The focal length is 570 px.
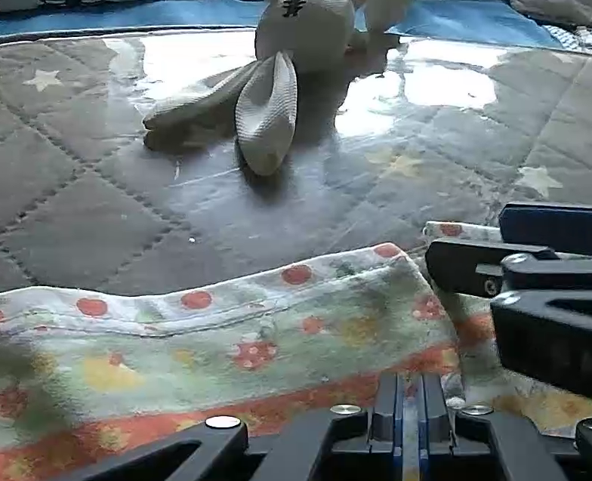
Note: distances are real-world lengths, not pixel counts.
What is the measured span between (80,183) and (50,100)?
0.074m

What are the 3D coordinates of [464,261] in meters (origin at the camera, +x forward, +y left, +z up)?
(0.179, -0.055, -0.007)

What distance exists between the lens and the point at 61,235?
204 mm

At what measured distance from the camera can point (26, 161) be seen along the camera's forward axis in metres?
0.232

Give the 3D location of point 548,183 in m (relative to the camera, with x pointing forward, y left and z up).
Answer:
(0.260, -0.126, 0.029)

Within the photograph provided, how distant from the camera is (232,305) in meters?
0.182

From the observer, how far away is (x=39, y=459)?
0.131 metres

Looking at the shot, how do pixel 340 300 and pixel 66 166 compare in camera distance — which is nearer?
pixel 340 300

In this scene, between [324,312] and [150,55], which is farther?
[150,55]

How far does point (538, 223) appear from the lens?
7.04 inches

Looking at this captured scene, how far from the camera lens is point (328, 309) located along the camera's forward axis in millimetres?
184

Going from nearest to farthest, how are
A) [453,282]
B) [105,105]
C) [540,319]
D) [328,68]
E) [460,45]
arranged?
[540,319] < [453,282] < [105,105] < [328,68] < [460,45]

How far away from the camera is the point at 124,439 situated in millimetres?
136

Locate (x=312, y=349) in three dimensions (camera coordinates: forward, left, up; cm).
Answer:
(17.2, -0.5, -3.4)

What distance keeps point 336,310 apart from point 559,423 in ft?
0.270

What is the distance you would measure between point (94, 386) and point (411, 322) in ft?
0.338

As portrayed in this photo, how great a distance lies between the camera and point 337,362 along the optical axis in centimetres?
17.0

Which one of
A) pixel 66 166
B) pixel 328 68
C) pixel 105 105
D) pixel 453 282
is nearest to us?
pixel 453 282

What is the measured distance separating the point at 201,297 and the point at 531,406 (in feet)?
0.371

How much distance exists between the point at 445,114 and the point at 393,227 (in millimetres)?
104

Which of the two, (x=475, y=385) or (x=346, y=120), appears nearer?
(x=475, y=385)

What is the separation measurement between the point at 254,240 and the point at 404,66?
17.8cm

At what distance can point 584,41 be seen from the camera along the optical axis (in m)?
1.306
